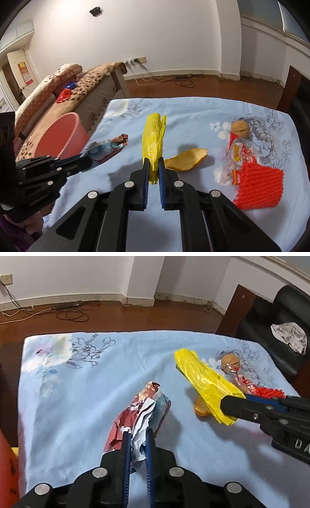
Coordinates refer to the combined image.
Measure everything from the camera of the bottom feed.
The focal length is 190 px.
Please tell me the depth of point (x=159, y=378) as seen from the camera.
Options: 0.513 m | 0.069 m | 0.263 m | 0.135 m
0.263 m

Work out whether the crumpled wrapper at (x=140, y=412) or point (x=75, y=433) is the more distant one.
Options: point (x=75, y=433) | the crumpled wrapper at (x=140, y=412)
point (x=75, y=433)

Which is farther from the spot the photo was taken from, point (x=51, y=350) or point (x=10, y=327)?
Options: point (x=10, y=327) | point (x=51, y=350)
point (x=10, y=327)

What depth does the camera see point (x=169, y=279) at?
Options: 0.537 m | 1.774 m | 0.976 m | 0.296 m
1.774 m

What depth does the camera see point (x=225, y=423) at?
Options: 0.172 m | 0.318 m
0.172 m

